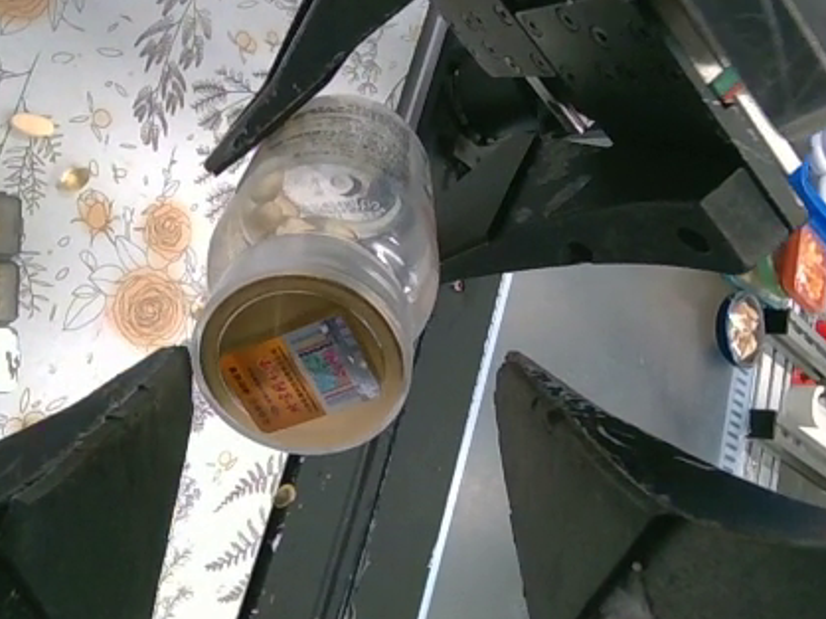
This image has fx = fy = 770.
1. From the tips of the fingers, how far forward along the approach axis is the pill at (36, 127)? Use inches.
~7.8 inches.
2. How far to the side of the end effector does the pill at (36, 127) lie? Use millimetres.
146 millimetres to the left.
